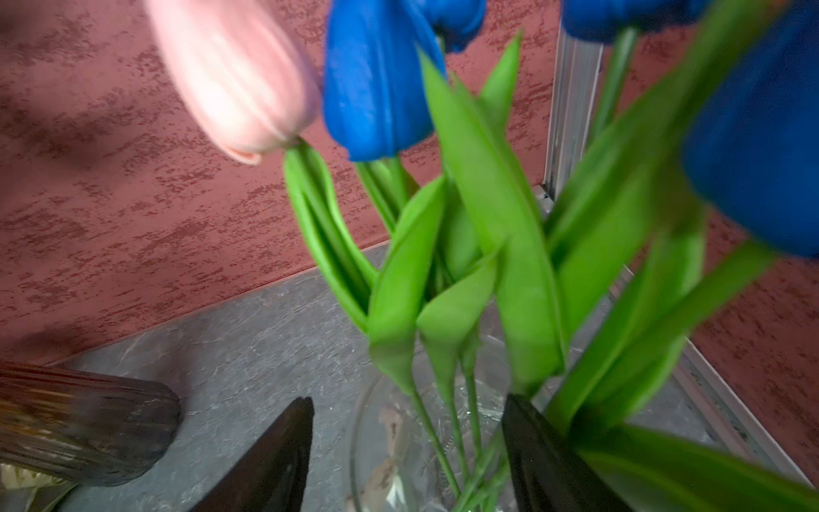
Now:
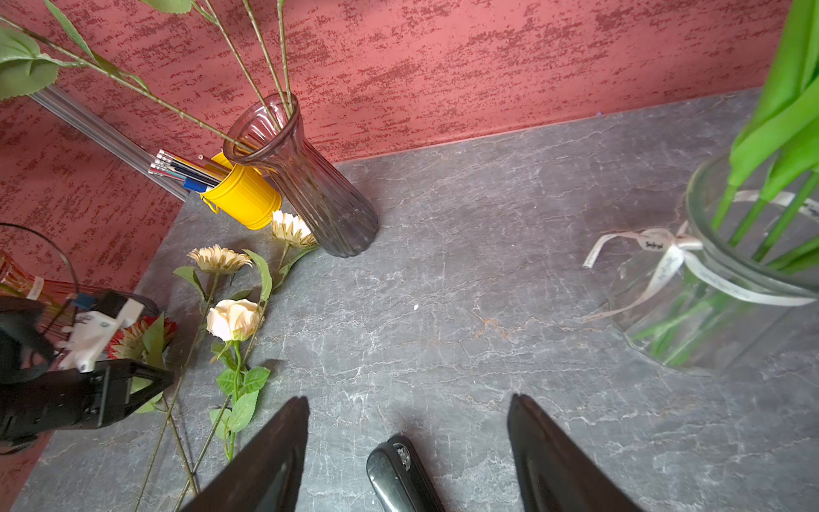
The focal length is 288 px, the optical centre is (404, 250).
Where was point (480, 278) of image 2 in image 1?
hidden
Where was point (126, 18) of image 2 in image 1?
out of view
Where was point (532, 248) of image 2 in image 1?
[351, 407]
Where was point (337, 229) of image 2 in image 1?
[89, 460]
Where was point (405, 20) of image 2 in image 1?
[166, 188]
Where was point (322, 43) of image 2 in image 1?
[71, 220]
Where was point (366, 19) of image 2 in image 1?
[117, 193]
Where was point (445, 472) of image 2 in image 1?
out of view
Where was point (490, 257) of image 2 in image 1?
hidden
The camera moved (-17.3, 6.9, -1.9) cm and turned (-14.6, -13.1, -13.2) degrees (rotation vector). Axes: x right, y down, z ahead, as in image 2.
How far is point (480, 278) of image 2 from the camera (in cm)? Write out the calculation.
In image 1: hidden, so can't triangulate
Depth ≈ 37.6 cm
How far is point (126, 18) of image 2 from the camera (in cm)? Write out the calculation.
In image 1: out of view, so can't triangulate
Depth ≈ 42.9 cm
